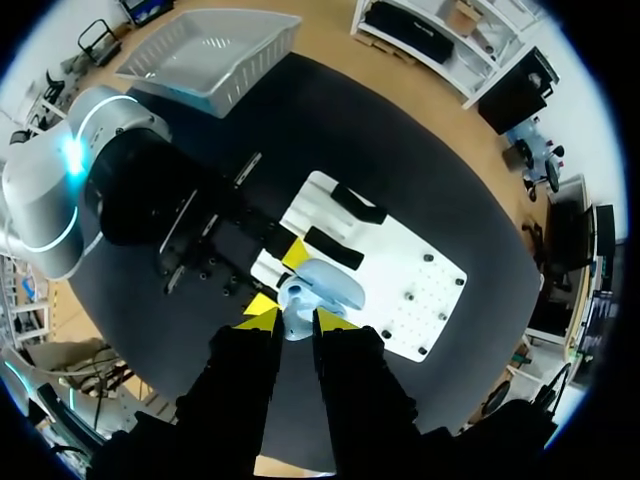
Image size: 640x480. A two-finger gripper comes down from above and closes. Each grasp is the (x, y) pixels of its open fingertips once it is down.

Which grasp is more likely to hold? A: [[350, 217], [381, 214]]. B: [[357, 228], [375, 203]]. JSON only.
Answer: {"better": "B", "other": "slips"}

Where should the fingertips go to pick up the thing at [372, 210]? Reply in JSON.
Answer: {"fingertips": [[345, 222], [362, 194]]}

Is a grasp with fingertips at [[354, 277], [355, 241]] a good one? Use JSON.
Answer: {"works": true}

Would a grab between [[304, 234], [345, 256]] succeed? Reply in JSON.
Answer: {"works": false, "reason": "finger_hits_object"}

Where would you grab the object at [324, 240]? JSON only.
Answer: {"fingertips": [[321, 263], [339, 233]]}

